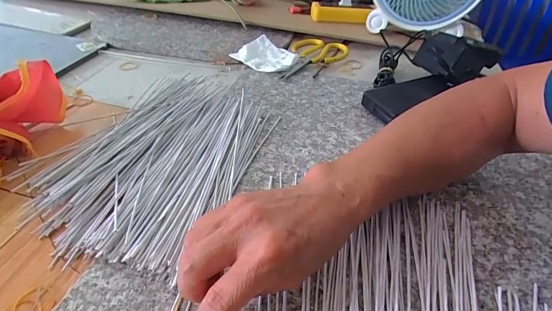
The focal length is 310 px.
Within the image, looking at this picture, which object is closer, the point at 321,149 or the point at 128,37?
the point at 321,149

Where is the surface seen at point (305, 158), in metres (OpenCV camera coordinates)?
(0.035, 0.004, 0.371)

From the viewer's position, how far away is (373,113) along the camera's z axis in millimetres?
433

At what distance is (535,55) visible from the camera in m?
1.146

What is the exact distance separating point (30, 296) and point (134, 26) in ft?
1.962

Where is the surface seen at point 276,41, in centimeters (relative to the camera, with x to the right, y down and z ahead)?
(0.2, -23.6, 63.8)

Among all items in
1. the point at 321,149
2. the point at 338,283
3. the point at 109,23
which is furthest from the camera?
the point at 109,23

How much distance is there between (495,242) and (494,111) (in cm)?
12.3

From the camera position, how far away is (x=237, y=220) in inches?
7.93

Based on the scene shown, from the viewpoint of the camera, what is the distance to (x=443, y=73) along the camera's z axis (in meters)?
0.467

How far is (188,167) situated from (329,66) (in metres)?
0.346

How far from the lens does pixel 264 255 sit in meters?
0.182

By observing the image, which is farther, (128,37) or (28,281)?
(128,37)

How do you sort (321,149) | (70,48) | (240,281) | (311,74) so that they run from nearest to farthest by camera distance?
(240,281)
(321,149)
(311,74)
(70,48)

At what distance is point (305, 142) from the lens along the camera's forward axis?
0.392 m

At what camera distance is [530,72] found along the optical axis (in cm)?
28.7

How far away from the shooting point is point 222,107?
1.384 ft

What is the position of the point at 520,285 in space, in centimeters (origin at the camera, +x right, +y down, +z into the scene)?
(20.7, 11.0, 26.0)

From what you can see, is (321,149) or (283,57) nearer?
(321,149)

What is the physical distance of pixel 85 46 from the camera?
2.017 feet

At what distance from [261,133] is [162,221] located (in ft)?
0.571

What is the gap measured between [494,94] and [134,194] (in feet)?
1.168

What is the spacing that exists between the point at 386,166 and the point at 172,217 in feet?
0.649
